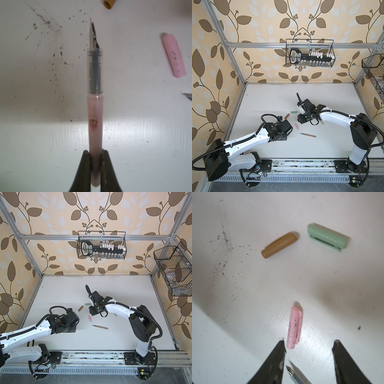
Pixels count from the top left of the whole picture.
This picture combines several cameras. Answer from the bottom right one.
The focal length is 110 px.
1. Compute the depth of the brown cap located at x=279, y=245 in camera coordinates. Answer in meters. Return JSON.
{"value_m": 0.163}
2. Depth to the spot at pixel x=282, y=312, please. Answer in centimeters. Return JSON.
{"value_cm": 17.7}
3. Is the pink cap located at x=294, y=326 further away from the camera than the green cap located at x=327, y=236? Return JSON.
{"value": true}
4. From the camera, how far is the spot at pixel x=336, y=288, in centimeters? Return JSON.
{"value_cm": 14.2}
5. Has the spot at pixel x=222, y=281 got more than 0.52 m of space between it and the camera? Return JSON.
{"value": false}
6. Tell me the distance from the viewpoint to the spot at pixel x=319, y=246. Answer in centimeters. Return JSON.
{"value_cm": 14.9}
